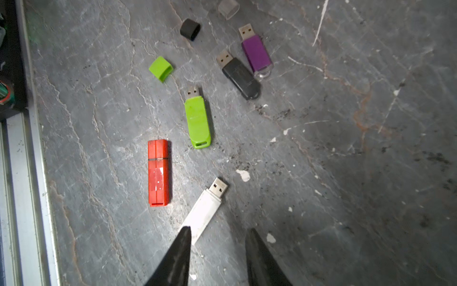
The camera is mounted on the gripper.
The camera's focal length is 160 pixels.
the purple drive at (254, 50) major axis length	2.0 inches
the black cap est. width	0.7 inches
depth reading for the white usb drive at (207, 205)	5.4 inches
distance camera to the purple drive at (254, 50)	5.8 inches
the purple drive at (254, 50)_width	0.7 inches
